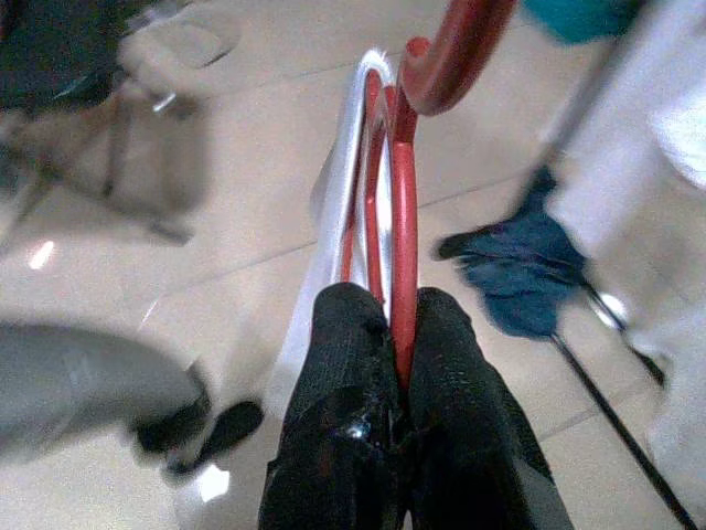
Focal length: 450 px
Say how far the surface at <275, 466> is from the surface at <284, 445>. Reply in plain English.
Taking depth into account, the surface at <275, 466> and the surface at <284, 445> are 0.3 centimetres apart.
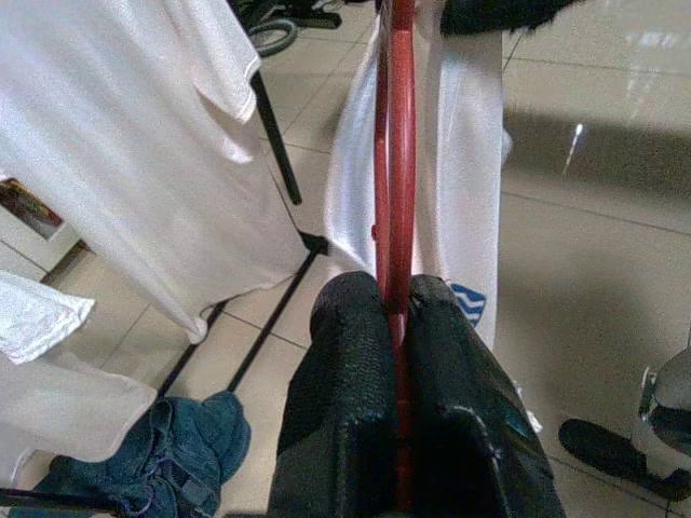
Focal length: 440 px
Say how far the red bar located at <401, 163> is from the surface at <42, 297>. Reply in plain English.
Taking depth into account, the red bar located at <401, 163> and the surface at <42, 297> are 48.7 centimetres apart.
